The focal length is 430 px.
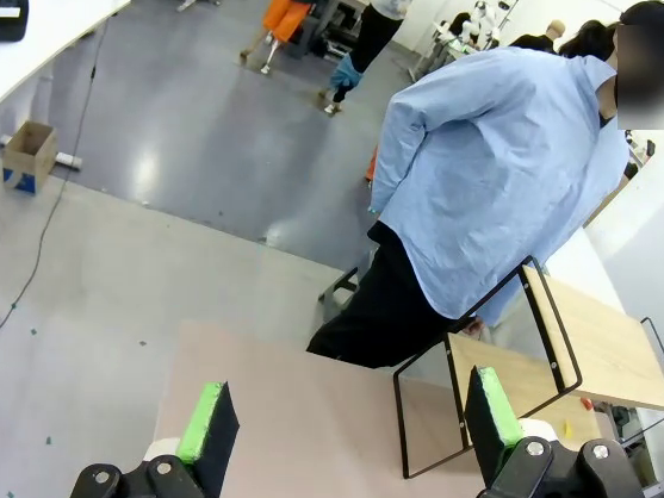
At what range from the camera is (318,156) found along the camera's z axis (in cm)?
290.1

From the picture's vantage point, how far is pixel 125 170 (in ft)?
6.523

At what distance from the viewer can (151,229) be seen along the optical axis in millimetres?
1842

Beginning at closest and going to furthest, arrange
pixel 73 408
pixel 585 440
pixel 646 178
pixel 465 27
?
pixel 585 440 < pixel 73 408 < pixel 646 178 < pixel 465 27

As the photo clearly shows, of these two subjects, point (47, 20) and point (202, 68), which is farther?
point (202, 68)

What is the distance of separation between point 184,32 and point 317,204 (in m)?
2.177

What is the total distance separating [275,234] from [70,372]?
1.238 meters

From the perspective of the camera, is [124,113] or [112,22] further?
[112,22]

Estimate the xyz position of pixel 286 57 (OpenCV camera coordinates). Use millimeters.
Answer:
(-421, -1833, 3858)

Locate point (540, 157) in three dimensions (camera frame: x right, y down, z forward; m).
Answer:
(0.377, -0.164, 0.708)

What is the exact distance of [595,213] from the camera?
84.43 inches

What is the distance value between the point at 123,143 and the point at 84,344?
1.217 metres

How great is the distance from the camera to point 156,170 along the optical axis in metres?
2.094

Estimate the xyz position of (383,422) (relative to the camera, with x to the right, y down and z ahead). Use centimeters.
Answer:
(9.0, 29.9, 70.5)

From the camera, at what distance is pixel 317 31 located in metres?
4.050

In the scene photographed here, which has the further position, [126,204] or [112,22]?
[112,22]

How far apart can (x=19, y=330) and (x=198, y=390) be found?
1.114 meters

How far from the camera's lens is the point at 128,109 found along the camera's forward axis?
2.312m

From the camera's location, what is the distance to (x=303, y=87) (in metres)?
3.552

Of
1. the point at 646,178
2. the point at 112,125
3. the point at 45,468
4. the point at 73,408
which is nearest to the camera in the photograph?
the point at 45,468

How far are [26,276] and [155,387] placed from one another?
672mm

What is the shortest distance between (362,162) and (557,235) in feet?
7.763

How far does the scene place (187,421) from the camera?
550 mm
